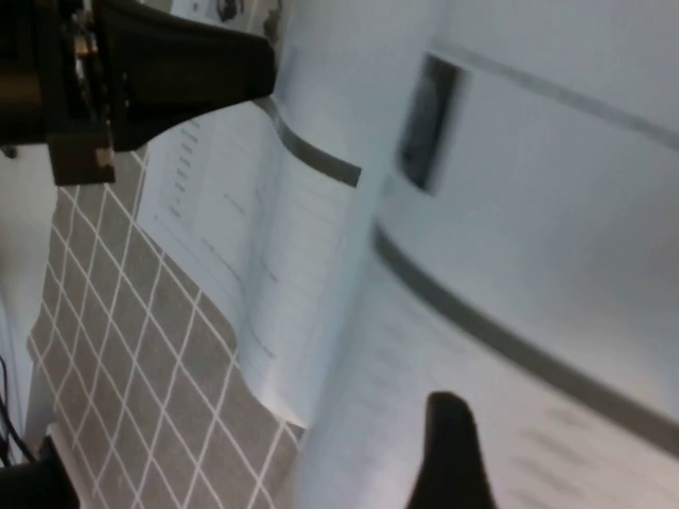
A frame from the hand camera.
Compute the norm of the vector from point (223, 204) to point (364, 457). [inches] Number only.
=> 6.0
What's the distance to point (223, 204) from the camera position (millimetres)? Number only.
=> 331
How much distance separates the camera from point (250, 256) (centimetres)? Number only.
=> 31.1
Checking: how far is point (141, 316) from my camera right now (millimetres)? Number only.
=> 415
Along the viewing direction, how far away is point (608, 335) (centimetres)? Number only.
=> 17.1
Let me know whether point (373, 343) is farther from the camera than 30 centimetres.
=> no
